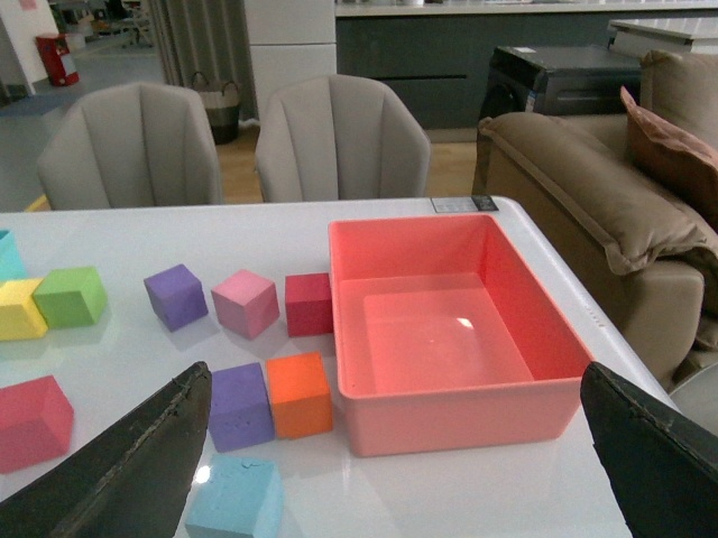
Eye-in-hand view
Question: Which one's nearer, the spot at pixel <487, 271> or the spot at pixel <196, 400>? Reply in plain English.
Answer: Looks like the spot at pixel <196, 400>.

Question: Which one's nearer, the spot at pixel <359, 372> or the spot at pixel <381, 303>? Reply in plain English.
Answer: Looks like the spot at pixel <359, 372>.

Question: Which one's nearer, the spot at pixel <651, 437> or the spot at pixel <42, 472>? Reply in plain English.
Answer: Looks like the spot at pixel <651, 437>.

